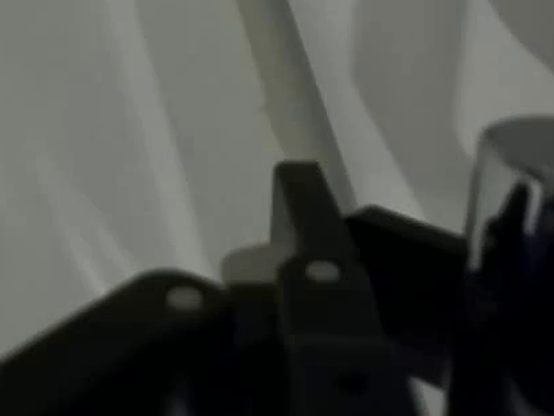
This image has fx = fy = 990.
Distance of point (129, 335) from the lens? Measure in cm. Round it. Answer: About 11 centimeters.
Range to point (246, 310)? Measure in cm. Round it. Answer: About 13 centimeters.
Depth estimate for point (156, 323), please. Measure in cm. Round it. Answer: About 11 centimeters.
I'd like the distance from the camera to point (124, 300). Measure in cm. Round it. Answer: About 12 centimeters.
